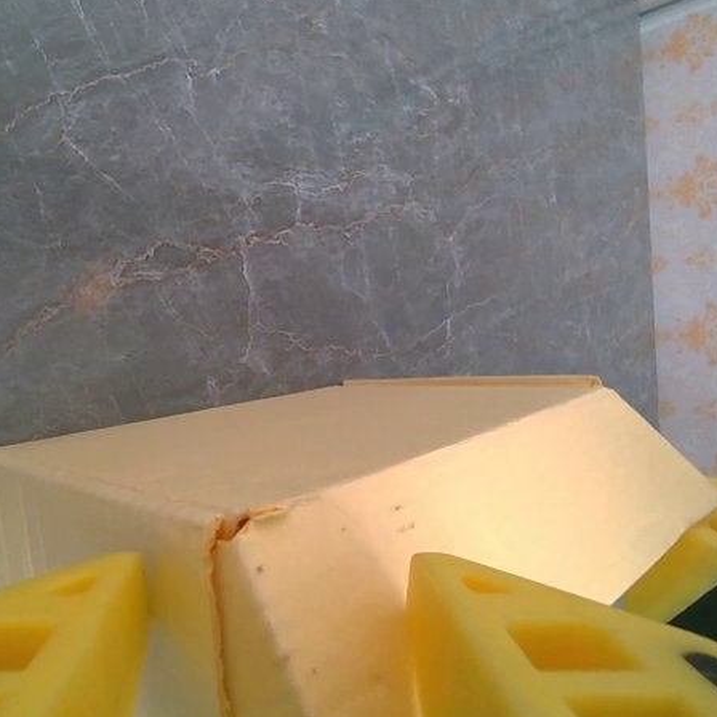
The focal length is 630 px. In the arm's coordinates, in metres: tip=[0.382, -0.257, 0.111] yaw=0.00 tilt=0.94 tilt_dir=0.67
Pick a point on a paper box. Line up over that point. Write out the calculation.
Paper box: at (277, 516)
Going straight down, the gripper lands at: (275, 583)
Gap right in the image ~ -0.007 m
Gap up in the image ~ 0.012 m
Image right, in the arm's axes = (cos(yaw), sin(yaw)) = (cos(0.00), sin(0.00)) = (1.000, 0.000)
Image up, in the arm's axes = (-sin(yaw), cos(yaw)) = (0.000, 1.000)
Move = gap right * image right + gap up * image up = -0.007 * (1.000, 0.000) + 0.012 * (0.000, 1.000) = (-0.007, 0.012) m
Target = tip + move = (0.382, -0.257) + (-0.007, 0.012) = (0.375, -0.245) m
Distance to move = sqrt((-0.007)**2 + 0.012**2) = 0.014 m
Lined up already (within 0.02 m)? 0.014 < 0.02, so yes
